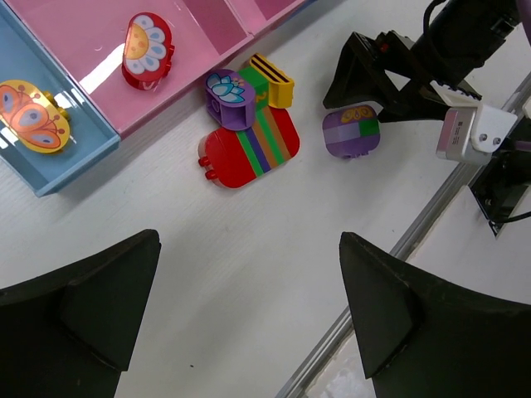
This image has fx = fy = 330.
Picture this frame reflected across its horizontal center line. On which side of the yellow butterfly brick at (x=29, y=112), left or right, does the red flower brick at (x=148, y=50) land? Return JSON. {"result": "right"}
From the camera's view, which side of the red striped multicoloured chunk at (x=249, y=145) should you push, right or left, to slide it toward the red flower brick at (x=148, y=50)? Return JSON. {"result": "right"}
